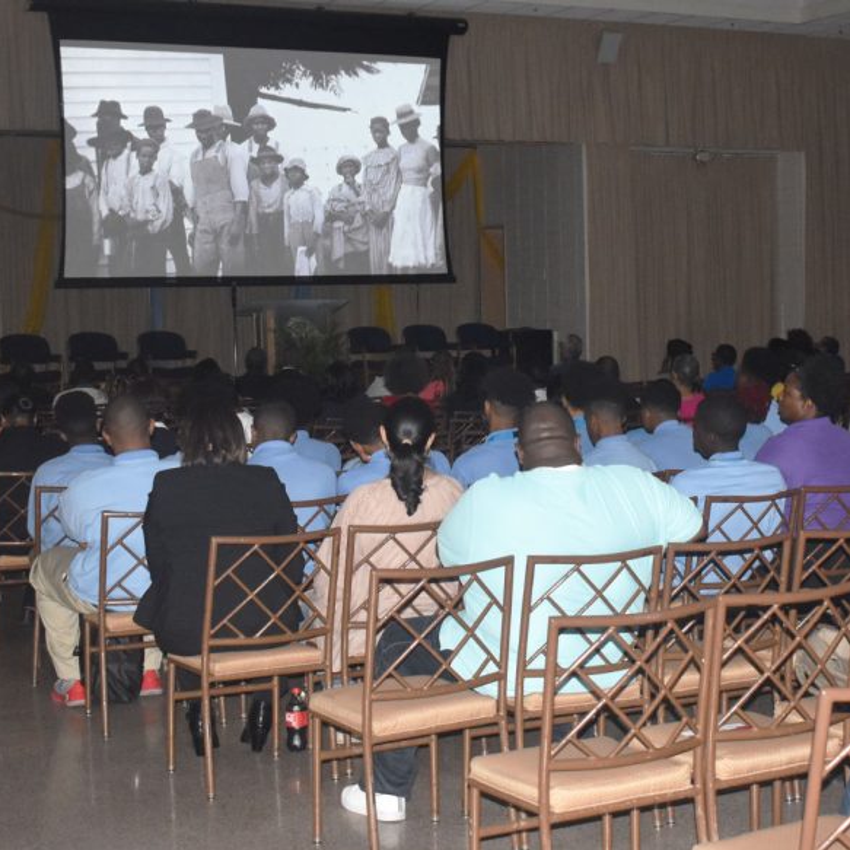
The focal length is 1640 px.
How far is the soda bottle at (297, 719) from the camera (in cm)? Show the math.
Edges: (295, 687), (297, 751)
Actual span ~ 20.1 cm
Span in pixels = sqrt((297 - 295)**2 + (751 - 687)**2) = 64 px
Depth = focal length * actual span / span in pixels = 1640 * 20.1 / 64 = 515.1 cm
